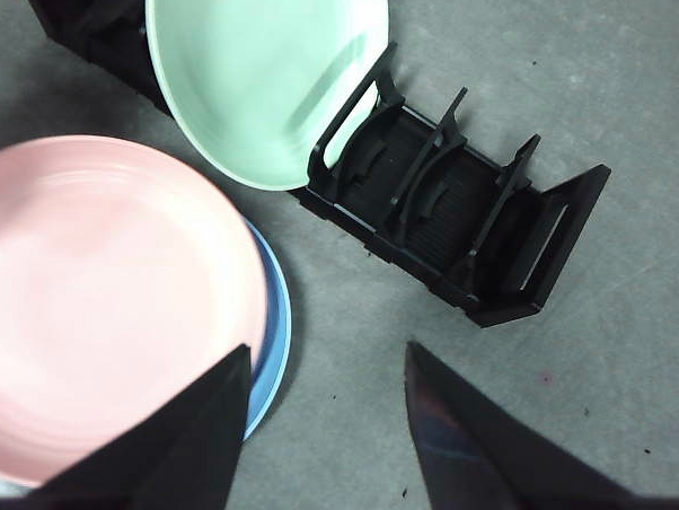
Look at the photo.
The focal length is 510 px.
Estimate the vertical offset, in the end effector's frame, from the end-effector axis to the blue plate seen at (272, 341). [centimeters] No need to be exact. 11 down
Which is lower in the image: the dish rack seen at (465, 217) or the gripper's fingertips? the gripper's fingertips
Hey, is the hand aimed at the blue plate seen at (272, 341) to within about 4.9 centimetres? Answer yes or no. no
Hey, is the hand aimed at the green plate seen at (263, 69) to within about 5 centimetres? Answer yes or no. no
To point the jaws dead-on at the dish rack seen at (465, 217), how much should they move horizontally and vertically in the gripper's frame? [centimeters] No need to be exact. 11 to the right; 6 down
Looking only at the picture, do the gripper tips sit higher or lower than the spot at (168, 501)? higher
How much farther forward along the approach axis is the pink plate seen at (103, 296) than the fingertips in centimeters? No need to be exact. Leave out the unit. 18
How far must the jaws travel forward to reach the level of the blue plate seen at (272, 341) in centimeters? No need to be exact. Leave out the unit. 18
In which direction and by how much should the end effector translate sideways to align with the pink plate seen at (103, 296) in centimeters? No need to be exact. 14 to the left
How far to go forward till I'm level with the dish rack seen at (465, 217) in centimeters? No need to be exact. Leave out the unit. 27
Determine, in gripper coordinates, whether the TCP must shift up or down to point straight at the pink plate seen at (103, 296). down
